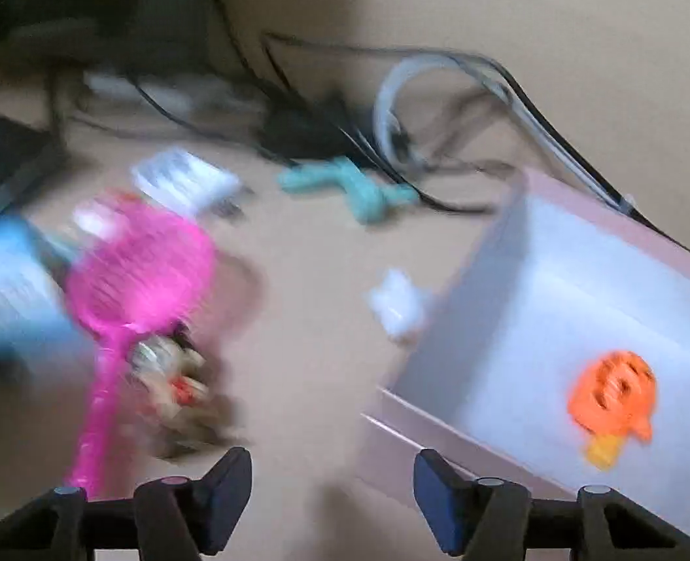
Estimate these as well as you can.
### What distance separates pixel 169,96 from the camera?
Approx. 44.7 centimetres.

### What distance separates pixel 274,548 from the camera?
Approx. 17.9 centimetres.

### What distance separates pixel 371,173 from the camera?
Approx. 38.1 centimetres.

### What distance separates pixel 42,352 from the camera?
Approx. 24.0 centimetres.

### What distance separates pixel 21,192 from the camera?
Approx. 31.7 centimetres.

